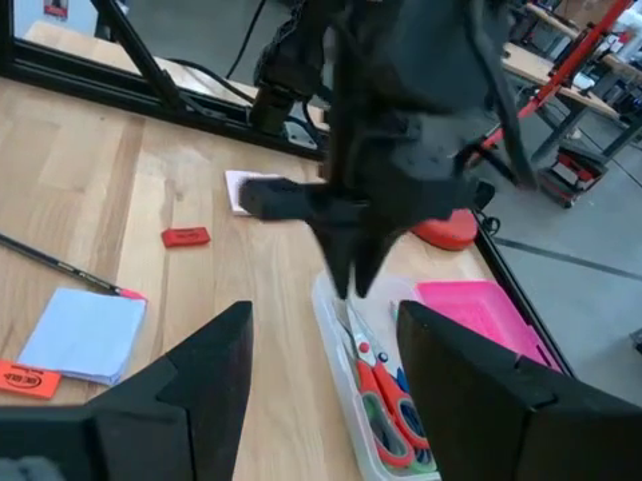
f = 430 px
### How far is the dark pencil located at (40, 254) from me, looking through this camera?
About 36.3 cm.

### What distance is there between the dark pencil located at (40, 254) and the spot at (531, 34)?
Estimated: 429.0 cm.

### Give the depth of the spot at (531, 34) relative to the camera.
I'd estimate 374.4 cm.

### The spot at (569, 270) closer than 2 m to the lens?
no

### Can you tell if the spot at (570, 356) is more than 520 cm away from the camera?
no

